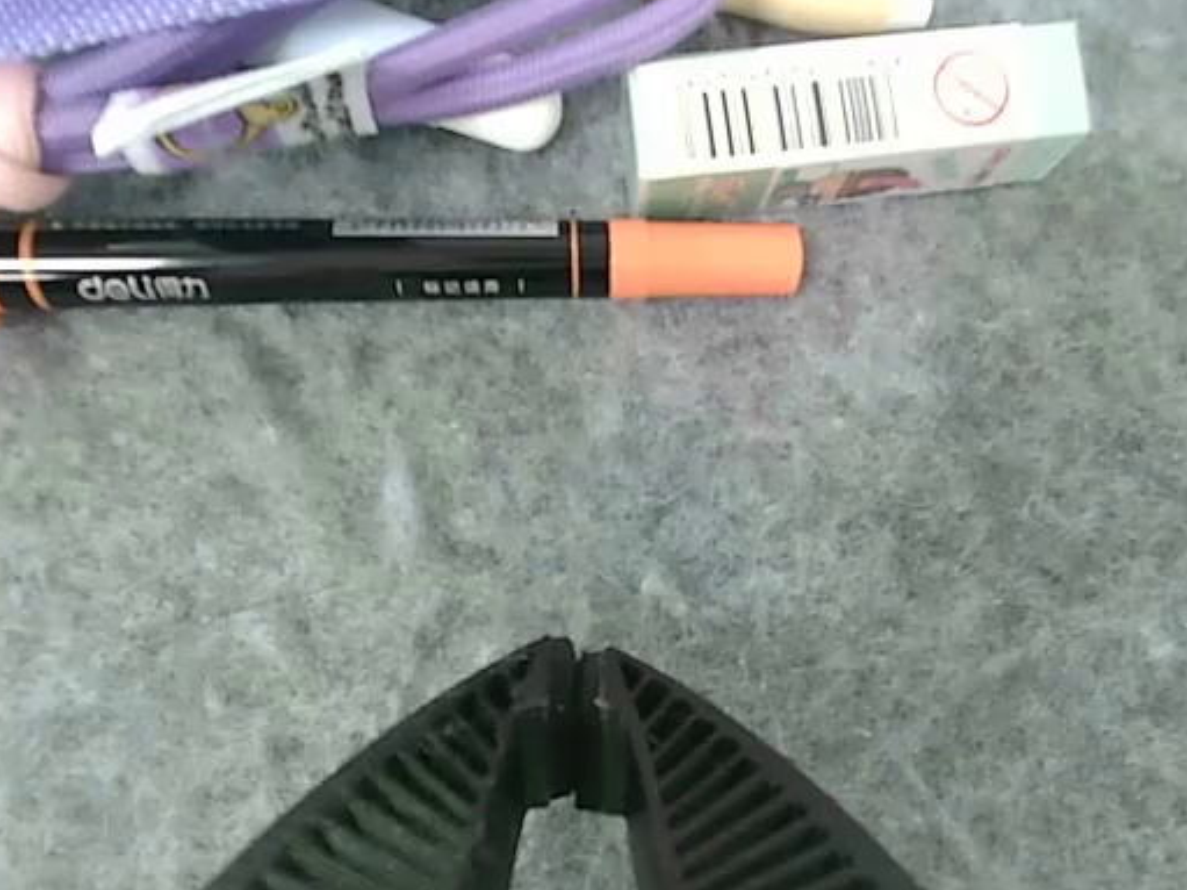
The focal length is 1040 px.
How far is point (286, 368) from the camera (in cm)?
14.1
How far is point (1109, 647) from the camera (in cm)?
14.6
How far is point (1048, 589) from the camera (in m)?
0.146
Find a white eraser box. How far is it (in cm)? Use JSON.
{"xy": [860, 115], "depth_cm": 13.6}
